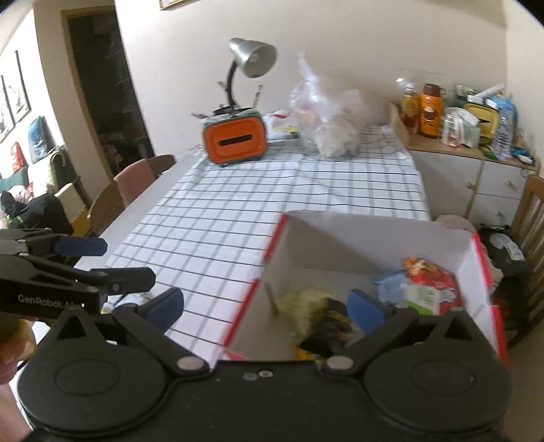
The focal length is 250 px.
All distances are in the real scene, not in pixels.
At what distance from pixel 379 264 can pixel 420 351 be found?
327 millimetres

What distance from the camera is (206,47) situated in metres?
0.903

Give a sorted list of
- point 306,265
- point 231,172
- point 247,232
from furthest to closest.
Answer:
point 231,172 → point 247,232 → point 306,265

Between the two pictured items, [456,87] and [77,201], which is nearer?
[456,87]

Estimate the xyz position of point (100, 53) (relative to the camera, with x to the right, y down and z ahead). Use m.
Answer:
(-2.181, -2.330, 2.133)

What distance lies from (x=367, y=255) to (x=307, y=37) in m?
0.929

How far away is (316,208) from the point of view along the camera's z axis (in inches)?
20.99

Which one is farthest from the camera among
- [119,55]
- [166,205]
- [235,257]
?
[119,55]

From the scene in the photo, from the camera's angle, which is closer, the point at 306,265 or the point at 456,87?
the point at 306,265

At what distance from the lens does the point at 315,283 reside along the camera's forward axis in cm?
38.1

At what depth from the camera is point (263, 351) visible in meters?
0.305

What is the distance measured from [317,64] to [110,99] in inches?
121.86

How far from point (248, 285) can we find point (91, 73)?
379.7 cm

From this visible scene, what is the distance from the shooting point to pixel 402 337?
6.9 cm

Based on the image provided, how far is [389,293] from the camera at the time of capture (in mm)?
316

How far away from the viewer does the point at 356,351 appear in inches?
2.39

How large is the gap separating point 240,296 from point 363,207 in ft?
1.034

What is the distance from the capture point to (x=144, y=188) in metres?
0.894

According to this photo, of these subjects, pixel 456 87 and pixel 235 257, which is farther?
pixel 456 87

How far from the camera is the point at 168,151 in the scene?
4.384 ft

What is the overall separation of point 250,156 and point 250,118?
0.121m

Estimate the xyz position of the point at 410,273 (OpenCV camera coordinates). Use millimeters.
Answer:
(204, 61, 317)

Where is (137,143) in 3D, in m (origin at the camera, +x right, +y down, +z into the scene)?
(-1.802, -1.218, 3.042)
